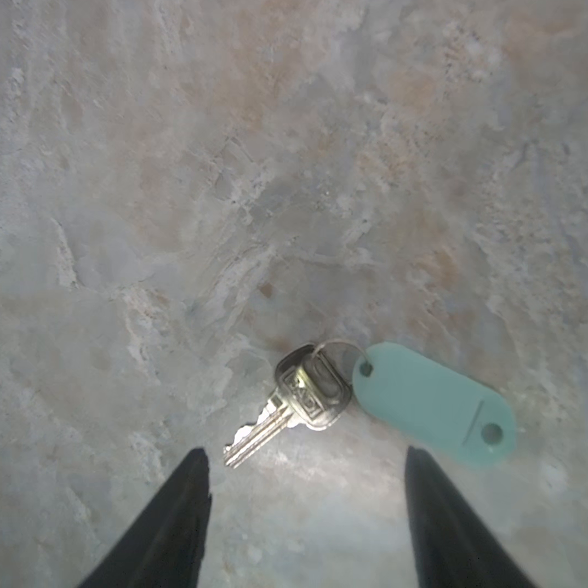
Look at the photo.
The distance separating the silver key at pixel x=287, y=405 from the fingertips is three centimetres.
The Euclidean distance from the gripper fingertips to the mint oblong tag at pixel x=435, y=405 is four centimetres.
